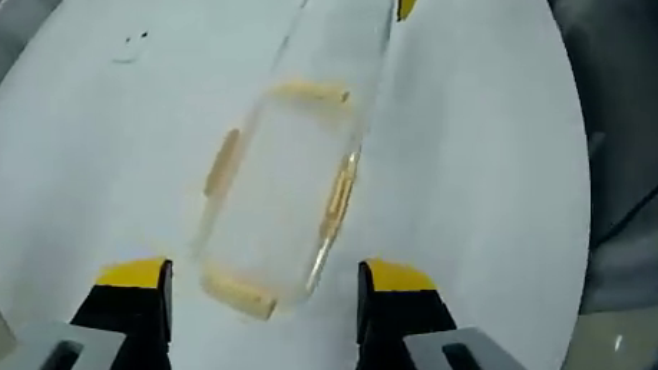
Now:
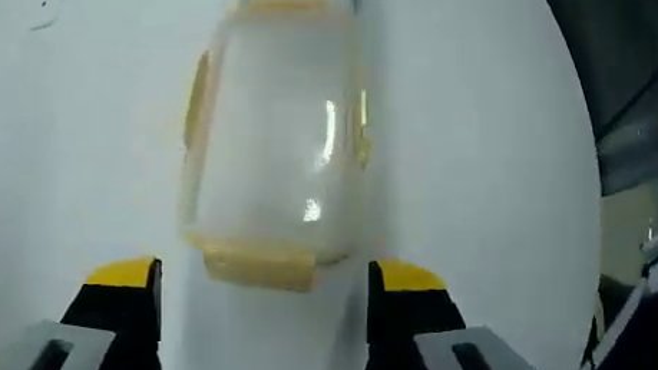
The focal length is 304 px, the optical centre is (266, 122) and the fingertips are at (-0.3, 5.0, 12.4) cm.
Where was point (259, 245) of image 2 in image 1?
[243, 282]
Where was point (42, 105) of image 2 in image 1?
[111, 131]
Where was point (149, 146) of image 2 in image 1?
[183, 190]
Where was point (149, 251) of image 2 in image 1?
[163, 254]
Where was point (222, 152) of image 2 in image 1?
[233, 208]
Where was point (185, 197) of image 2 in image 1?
[199, 236]
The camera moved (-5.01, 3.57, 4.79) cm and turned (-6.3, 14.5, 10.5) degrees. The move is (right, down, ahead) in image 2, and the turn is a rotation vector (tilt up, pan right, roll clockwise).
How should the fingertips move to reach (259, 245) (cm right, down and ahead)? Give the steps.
In image 1: (243, 282)
Lens distortion: noticeable, but triangulation still works here
Without the rotation = (243, 282) rotated by (6.3, -14.5, -10.5) degrees = (193, 255)
Shift in x = 193 - 259 = -66 px
Pixels from centre = 193 - 266 = -73 px
Depth = (focal length · move right - pixels from centre · move ahead) / shift = (304 · (-5.01) - (-73) · 4.79) / (-66) = (-1523.04 - (-349.67)) / (-66) = -1173.37 / (-66) = 17.8 cm
Right of the camera ≈ -0.4 cm
Down from the camera ≈ 7.6 cm
Offset = (right, down, depth) - fingertips = (-0.4, 7.6, 17.8) - (-0.3, 5.0, 12.4) = (-0.1, 2.6, 5.4) cm
Would closing now pinch that exact spot? no
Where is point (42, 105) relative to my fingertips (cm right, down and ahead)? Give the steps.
In image 1: (111, 131)
Lens distortion: too large to triangulate
Depth by eye ≈ 24.1 cm
Right of the camera ≈ -22.2 cm
Down from the camera ≈ -1.7 cm
Offset = (right, down, depth) - fingertips = (-22.2, -1.7, 24.1) - (-0.3, 5.0, 12.4) = (-21.9, -6.7, 11.7) cm
Would closing now pinch that exact spot? no
